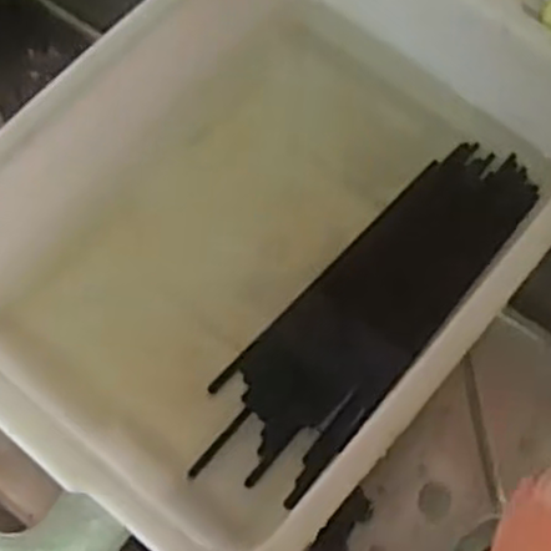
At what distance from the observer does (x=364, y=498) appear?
0.730 meters

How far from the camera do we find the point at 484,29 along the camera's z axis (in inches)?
23.45

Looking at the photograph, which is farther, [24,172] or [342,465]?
[24,172]

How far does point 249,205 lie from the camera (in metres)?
0.637

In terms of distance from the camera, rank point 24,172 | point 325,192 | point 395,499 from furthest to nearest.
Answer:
point 395,499
point 325,192
point 24,172

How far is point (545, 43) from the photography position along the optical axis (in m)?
0.581

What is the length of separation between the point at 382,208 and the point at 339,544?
0.284m

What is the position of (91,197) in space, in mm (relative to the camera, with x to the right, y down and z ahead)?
(-123, -53, 611)

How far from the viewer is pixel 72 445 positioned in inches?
20.12

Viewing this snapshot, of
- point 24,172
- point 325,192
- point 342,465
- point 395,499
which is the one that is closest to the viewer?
point 342,465

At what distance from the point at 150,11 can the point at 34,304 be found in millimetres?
206

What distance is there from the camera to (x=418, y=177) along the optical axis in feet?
2.140

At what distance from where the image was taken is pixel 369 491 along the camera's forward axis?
0.764 m

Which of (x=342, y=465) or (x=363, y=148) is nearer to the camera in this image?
(x=342, y=465)

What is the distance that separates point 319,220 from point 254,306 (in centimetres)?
7.7

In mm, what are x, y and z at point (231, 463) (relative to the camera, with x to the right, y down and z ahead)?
(-28, 118, 580)

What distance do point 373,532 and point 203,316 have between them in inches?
10.31

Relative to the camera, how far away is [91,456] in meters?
0.513

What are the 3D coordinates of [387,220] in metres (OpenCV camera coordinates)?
(0.079, -0.039, 0.639)

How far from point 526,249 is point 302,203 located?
6.88 inches

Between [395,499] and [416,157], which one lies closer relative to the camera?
[416,157]

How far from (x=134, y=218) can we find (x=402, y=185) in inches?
7.55

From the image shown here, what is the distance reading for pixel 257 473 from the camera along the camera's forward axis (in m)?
0.577
